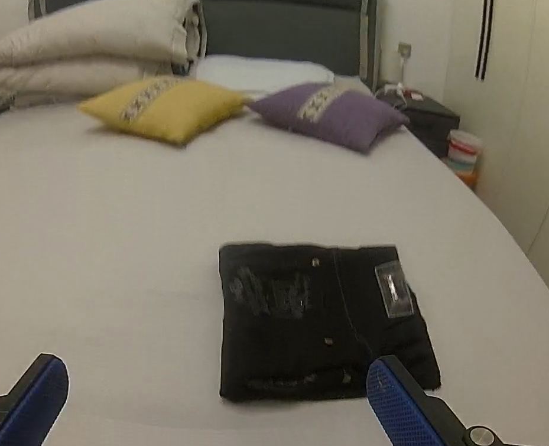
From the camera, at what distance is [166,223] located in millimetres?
636

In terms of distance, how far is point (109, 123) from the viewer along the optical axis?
1.043 metres

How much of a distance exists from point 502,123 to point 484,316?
167.4 cm

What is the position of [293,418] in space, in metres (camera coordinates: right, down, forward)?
(0.026, 0.204, 0.345)

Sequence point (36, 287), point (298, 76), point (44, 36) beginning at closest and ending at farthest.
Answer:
point (36, 287)
point (44, 36)
point (298, 76)

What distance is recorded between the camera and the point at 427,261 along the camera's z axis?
61.2 centimetres

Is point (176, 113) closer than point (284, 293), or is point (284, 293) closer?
point (284, 293)

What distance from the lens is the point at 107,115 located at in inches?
40.43

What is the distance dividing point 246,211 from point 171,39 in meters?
1.108

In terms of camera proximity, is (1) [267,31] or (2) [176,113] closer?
(2) [176,113]

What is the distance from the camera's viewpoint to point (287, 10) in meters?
1.867

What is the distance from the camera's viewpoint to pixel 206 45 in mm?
1871

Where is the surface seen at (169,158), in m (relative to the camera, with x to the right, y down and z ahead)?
(-0.263, -0.168, 0.893)

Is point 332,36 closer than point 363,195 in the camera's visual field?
No

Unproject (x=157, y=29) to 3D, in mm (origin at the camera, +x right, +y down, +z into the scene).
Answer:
(-472, -856, 1365)

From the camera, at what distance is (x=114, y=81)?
4.565 ft

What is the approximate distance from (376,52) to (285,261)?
197.2cm

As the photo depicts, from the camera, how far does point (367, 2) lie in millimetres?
1892

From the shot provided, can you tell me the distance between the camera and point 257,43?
1.900 metres

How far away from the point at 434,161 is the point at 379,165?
0.248m

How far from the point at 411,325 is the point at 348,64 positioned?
1918 mm

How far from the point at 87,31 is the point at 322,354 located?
1593 millimetres

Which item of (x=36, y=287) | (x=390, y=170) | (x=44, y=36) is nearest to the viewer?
(x=36, y=287)
